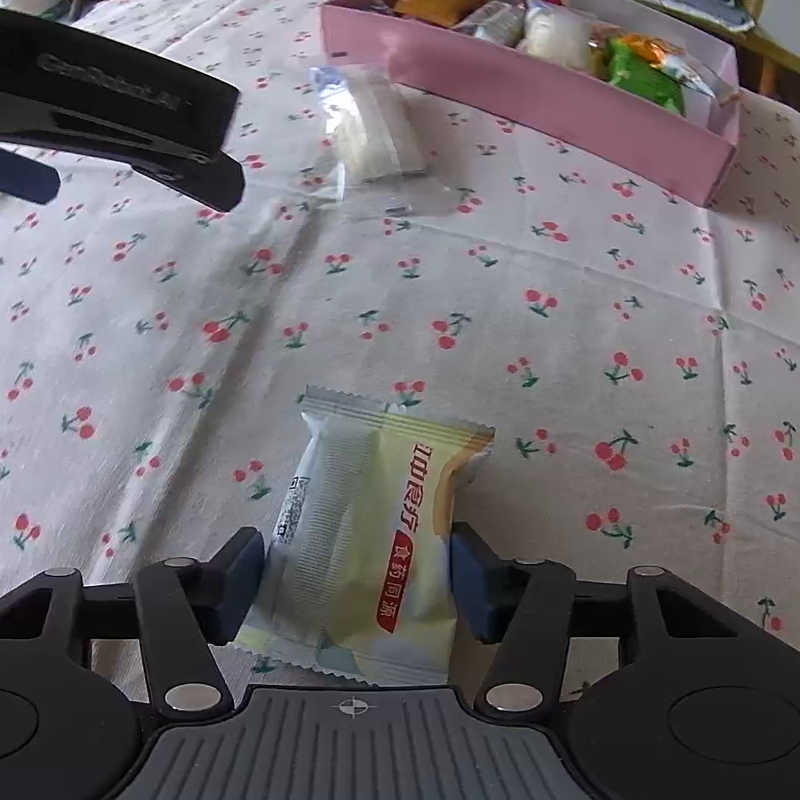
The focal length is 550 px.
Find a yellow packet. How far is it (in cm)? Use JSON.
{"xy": [355, 589], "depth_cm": 11.7}
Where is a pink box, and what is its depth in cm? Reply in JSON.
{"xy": [579, 109], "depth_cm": 23.8}
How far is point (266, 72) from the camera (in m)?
0.297
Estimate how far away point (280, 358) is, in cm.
19.5
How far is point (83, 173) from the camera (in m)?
0.261
